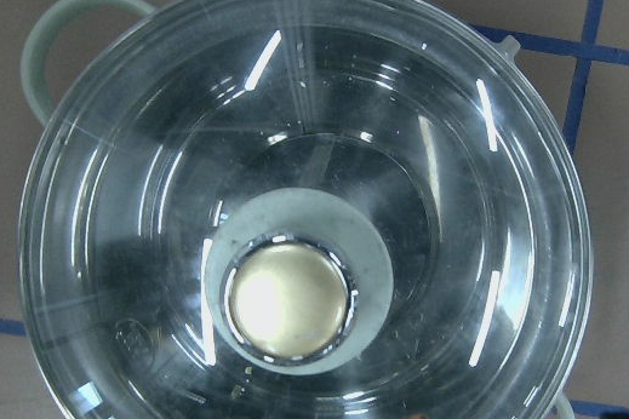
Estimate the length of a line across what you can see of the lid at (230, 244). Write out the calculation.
Physical size: about 23.7 cm
Endpoints: (21, 244), (589, 244)
Apparent size = 589 - 21 = 568 px
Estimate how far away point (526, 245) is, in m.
0.266
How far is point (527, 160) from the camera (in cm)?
24.6
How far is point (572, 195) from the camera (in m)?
0.239
